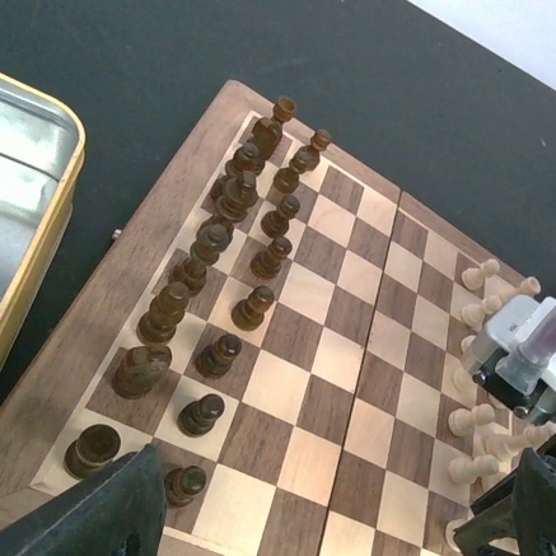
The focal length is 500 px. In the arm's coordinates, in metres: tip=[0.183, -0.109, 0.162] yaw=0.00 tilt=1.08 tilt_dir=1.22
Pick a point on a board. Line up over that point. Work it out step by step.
Board: at (328, 501)
Where the gripper would land: (158, 539)
Offset right in the picture ≈ 0.076 m
Offset up in the picture ≈ 0.021 m
Picture right, in the arm's axes = (cos(yaw), sin(yaw)) = (cos(0.00), sin(0.00)) = (1.000, 0.000)
Picture up, in the arm's axes = (-sin(yaw), cos(yaw)) = (0.000, 1.000)
Move = offset right × picture right + offset up × picture up = 0.076 × (1.000, 0.000) + 0.021 × (0.000, 1.000) = (0.076, 0.021) m
Goal = tip + move = (0.183, -0.109) + (0.076, 0.021) = (0.259, -0.088) m
Distance to move = √(0.076² + 0.021²) = 0.079 m
Lined up already (within 0.02 m)? 0.079 ≥ 0.02, so no
